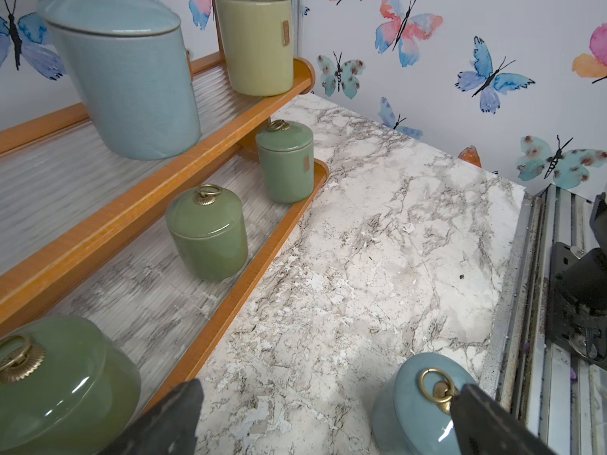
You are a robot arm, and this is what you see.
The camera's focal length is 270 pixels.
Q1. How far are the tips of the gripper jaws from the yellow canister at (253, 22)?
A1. 304 millimeters.

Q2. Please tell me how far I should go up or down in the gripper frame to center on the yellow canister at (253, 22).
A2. Up: 149 millimeters.

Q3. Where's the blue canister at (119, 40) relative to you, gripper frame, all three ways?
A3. Left: 125 millimeters, up: 117 millimeters, forward: 134 millimeters.

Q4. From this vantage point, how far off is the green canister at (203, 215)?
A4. 261 millimeters.

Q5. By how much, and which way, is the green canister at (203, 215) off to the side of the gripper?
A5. Left: 119 millimeters.

